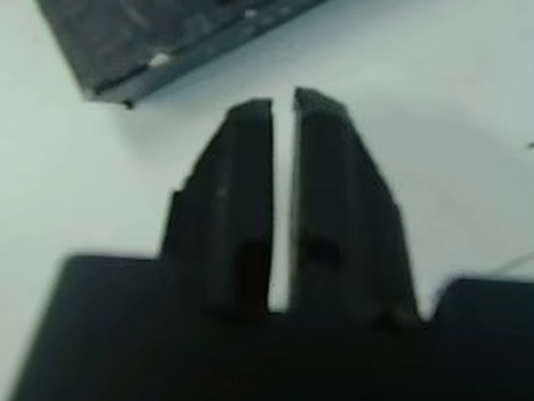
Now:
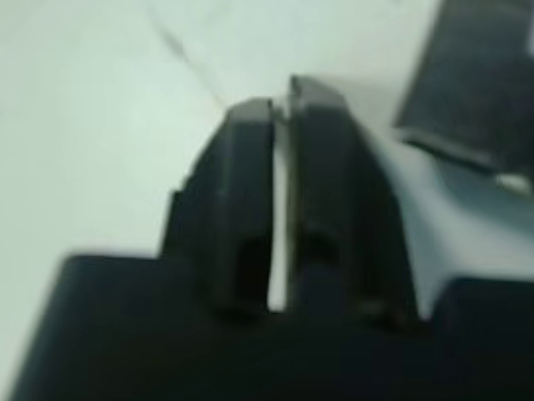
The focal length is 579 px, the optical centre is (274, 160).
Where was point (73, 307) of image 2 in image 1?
on the gripper
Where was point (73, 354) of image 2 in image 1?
on the gripper
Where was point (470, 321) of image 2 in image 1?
on the gripper
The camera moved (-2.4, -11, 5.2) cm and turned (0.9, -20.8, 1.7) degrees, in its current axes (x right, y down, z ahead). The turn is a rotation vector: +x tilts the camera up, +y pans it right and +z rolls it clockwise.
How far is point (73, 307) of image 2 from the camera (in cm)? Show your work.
Match in image 1: it moves with the camera, so can't triangulate
Depth by eye ≈ 5.2 cm
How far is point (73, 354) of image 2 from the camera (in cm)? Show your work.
Match in image 1: it moves with the camera, so can't triangulate
Depth by eye ≈ 4.8 cm
